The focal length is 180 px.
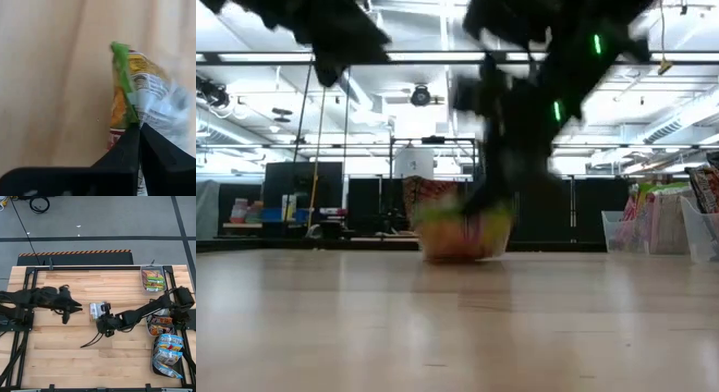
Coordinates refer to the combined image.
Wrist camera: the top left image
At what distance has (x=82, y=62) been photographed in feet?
0.497

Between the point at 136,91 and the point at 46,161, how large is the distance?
3.15 inches

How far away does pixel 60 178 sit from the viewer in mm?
37

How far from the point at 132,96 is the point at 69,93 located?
0.188 feet

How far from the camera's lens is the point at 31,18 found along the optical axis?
137 millimetres

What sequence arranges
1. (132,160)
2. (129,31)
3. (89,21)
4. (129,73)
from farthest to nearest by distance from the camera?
(129,31) → (89,21) → (129,73) → (132,160)

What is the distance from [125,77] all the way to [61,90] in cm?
5.5

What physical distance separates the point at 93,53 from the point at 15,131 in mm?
85

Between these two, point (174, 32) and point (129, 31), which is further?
point (174, 32)

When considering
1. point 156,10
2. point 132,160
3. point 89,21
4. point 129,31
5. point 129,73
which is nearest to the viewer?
point 132,160

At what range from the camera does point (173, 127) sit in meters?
0.129

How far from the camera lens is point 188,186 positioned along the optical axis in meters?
0.042

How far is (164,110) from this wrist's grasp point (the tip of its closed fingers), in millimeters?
27

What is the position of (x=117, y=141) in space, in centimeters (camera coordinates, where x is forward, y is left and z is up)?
(7.8, -0.9, -1.9)

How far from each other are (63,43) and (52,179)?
0.125 meters

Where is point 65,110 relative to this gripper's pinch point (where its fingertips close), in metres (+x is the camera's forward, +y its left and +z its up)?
(0.033, 0.050, 0.009)

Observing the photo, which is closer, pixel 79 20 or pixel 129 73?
pixel 129 73

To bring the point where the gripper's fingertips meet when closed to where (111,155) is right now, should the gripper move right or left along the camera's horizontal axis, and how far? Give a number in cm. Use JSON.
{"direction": "left", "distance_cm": 2.1}

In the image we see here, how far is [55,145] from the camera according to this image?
0.134m

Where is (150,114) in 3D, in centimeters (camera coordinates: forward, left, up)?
(11.0, -3.4, -1.0)

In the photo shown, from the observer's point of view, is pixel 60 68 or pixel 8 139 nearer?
pixel 8 139

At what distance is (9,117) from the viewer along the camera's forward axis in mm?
123

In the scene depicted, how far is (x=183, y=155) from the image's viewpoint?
0.202 ft

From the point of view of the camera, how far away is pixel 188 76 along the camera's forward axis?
0.222 metres

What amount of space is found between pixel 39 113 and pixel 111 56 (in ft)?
0.266

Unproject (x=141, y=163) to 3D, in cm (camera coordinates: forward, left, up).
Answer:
(8.8, -2.2, -3.3)

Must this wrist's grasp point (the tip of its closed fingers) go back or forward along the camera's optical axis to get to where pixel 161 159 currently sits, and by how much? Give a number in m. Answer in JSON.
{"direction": "back", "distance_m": 0.045}
